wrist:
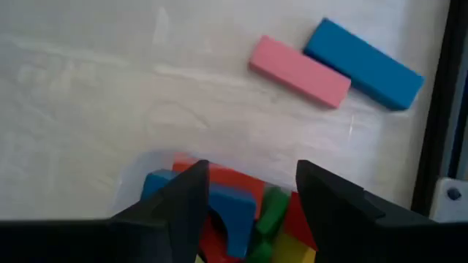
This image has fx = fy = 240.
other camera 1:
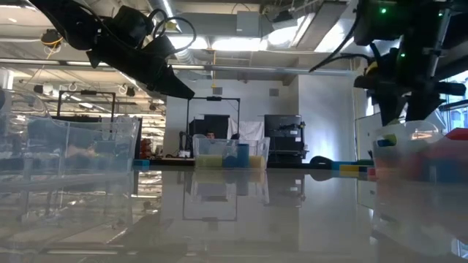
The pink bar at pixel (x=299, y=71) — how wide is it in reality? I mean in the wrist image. 2.7 centimeters
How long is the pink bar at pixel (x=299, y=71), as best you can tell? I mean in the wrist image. 7.6 centimeters
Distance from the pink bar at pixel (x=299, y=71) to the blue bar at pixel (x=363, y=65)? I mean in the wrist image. 4.8 centimeters
